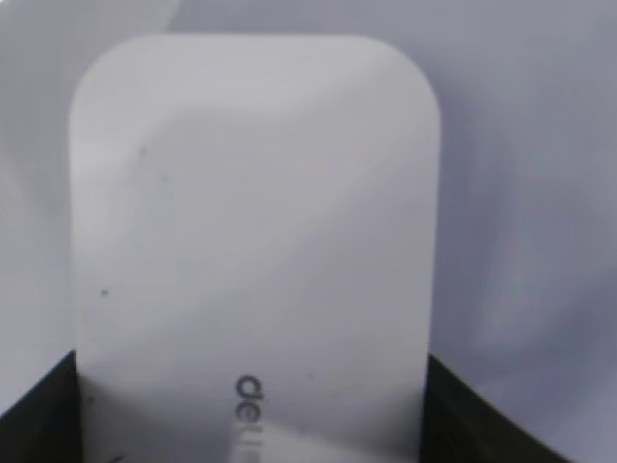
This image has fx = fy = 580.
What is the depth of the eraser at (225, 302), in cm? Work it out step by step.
Real size: about 6.1 cm
Opposite edges: (76, 302), (431, 302)
Size in the image = 431 - 76 = 355 px
Depth = focal length * real size / size in the image = 580 * 6.1 / 355 = 10.0 cm
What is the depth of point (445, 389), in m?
0.097
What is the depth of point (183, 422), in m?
0.102
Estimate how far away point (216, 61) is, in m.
0.095
